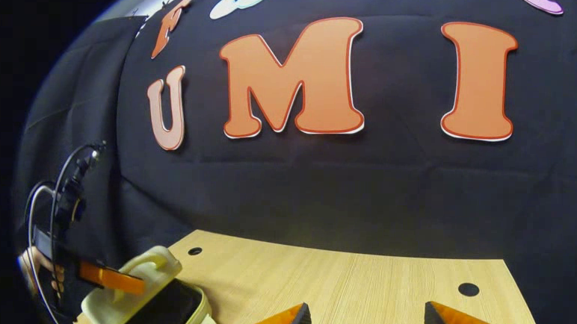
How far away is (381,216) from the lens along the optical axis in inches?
20.57

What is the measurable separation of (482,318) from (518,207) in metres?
0.303

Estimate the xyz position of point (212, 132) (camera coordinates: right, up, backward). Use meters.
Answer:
(-0.219, 0.100, -0.660)

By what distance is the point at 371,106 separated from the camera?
44.9cm

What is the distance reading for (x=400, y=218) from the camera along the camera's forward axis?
0.501m

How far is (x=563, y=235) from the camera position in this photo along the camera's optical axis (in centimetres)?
26.7

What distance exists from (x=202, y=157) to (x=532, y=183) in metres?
0.877

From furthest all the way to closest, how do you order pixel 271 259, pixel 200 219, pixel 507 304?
pixel 200 219 → pixel 271 259 → pixel 507 304

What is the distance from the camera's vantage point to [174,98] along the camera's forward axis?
683 millimetres

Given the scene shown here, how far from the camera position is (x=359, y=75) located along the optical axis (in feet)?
1.438

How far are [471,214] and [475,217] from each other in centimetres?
1.5

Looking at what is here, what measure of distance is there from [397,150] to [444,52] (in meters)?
0.254

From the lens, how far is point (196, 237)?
2.866ft

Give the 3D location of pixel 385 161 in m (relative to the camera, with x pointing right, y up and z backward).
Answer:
(0.200, 0.005, -0.474)

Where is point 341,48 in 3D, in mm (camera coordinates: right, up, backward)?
(85, 266, -434)

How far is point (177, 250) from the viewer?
79.0 centimetres

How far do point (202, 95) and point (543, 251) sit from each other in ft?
3.463

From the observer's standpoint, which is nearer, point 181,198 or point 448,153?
point 448,153

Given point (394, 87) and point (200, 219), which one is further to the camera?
point (200, 219)

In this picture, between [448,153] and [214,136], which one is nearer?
[448,153]

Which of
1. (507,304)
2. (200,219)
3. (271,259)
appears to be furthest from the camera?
(200,219)

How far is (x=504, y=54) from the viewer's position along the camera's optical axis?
0.914ft

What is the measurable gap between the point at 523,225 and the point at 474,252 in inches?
6.26
